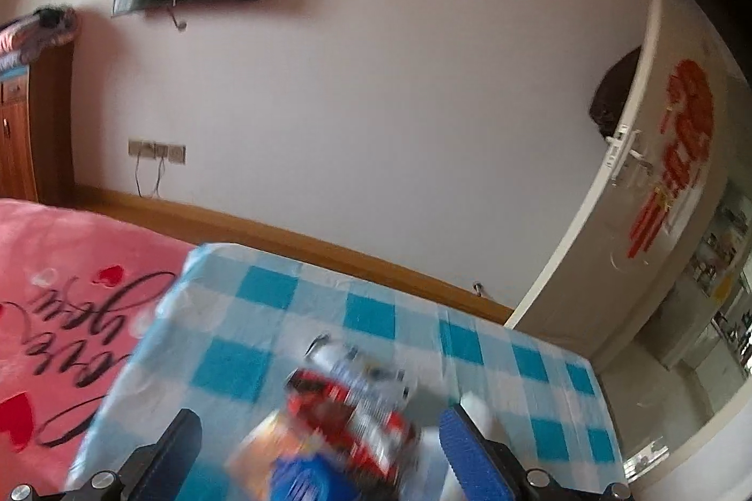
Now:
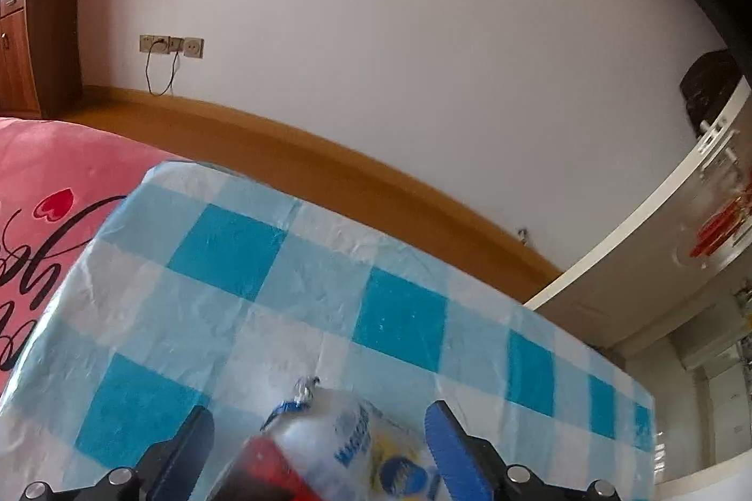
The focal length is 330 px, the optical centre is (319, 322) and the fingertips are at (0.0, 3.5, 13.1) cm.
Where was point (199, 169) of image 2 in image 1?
[238, 246]
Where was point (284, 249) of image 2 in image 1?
[299, 287]
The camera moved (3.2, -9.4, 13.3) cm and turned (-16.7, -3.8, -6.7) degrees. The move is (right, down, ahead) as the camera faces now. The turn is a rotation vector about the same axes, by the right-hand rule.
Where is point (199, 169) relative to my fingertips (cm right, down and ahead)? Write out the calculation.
Same point in image 1: (238, 246)
Lens distortion: too large to triangulate
Depth by eye ≈ 20.4 cm
Right of the camera ≈ -8.5 cm
Down from the camera ≈ -10.8 cm
From the fingertips = (right, down, depth) - fingertips = (-8.5, -10.8, 20.4) - (0.0, 3.5, 13.1) = (-8.5, -14.3, 7.3) cm
Would closing now pinch that exact spot? no
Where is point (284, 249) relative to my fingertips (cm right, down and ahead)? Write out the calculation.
Same point in image 1: (299, 287)
Lens distortion: small
Without the rotation = (299, 287) rotated by (16.7, 3.8, 6.7) degrees = (331, 183)
Parallax in y = 183 - 249 = -66 px
Pixels from centre = 183 - 322 = -139 px
Depth = (focal length * move down - pixels from centre * move ahead) / parallax = (330 * (-9.4) - (-139) * 13.3) / (-66) = (-3102 - (-1848.7)) / (-66) = -1253.3 / (-66) = 19.0 cm
Right of the camera = (x - centre x) * depth / focal length = (284 - 319) * 19.0 / 330 = -2.0 cm
Down from the camera = (y - centre y) * depth / focal length = (249 - 322) * 19.0 / 330 = -4.2 cm
From the fingertips = (right, down, depth) - fingertips = (-2.0, -4.2, 19.0) - (0.0, 3.5, 13.1) = (-2.0, -7.7, 5.9) cm
Would closing now pinch that exact spot? no
